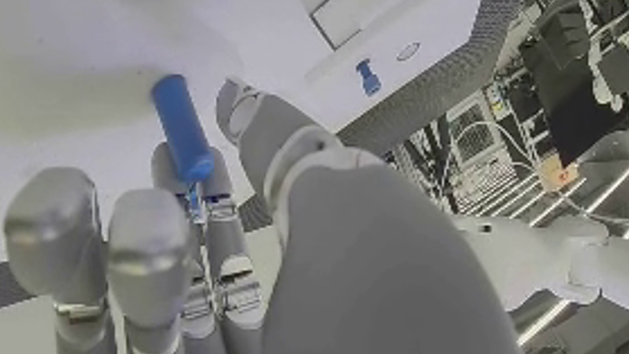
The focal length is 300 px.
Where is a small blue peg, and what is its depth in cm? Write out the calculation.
Position in the image: (179, 113)
Edges: (165, 78), (201, 181)
Size in pixels = √((201 − 165)² + (181 − 78)²) = 109 px
Physical size ≈ 4.5 cm
Depth = focal length × physical size ÷ size in pixels = 300 × 4.5 ÷ 109 = 12.4 cm
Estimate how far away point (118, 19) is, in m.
0.091
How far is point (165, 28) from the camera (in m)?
0.109
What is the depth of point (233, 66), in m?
0.154
